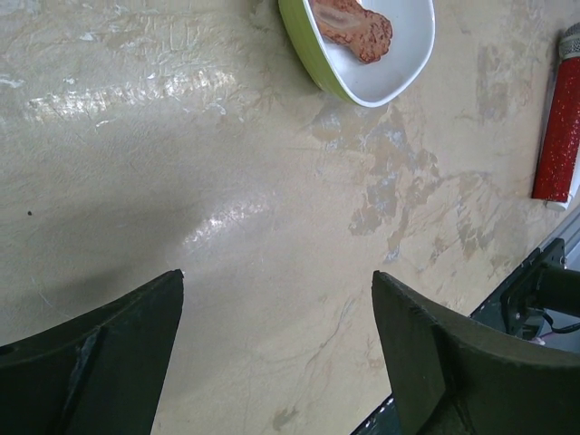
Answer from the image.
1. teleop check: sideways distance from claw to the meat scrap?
My estimate is 0.044 metres right.
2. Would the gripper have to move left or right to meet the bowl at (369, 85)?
Right, I think.
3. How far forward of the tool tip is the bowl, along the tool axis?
The bowl: 0.137 metres.
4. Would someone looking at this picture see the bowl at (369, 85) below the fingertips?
No.
